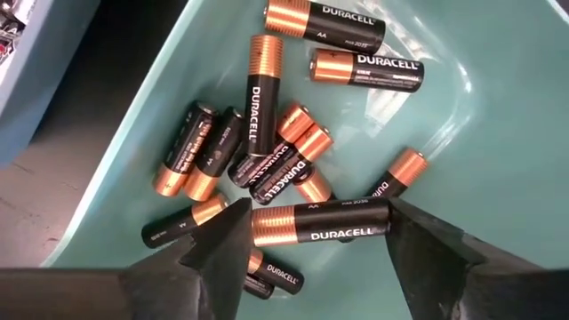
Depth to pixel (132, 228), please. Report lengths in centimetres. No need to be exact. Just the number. 15
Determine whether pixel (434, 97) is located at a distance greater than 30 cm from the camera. no
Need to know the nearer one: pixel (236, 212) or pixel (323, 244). pixel (236, 212)
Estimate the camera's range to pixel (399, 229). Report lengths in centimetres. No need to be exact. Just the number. 9
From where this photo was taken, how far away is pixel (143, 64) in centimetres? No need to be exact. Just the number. 12
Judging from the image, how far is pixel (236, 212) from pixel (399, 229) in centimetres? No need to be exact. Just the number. 5
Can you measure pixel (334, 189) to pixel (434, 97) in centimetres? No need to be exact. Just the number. 6
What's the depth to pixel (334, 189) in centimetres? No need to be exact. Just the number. 15
